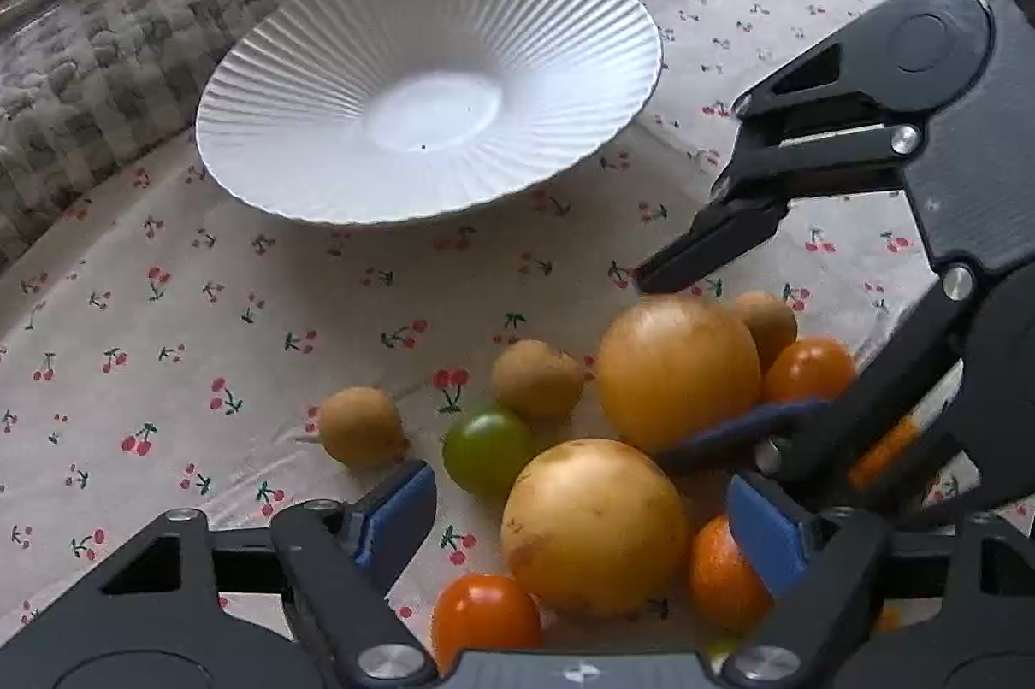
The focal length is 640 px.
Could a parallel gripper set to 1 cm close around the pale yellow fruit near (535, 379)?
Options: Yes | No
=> No
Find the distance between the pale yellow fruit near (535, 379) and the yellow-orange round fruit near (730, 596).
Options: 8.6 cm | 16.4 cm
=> 8.6 cm
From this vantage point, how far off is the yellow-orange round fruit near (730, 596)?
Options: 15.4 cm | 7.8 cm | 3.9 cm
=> 15.4 cm
